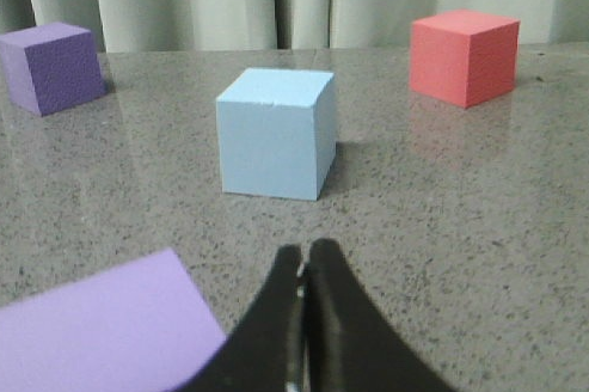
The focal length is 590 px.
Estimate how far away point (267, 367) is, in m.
0.072
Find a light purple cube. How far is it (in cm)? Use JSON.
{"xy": [86, 351], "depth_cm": 16.6}
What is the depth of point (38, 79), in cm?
48.4
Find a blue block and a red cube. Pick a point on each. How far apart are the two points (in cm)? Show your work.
Blue block: pixel (277, 118), depth: about 33.4 cm
Red cube: pixel (462, 49), depth: about 45.1 cm
Offset in the image plane: about 14.6 cm
Depth offset = 45.1 - 33.4 = 11.7 cm
Total distance = sqrt(offset in the image plane^2 + depth offset^2) = sqrt(14.6^2 + 11.7^2) = 18.7 cm
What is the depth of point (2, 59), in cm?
50.4
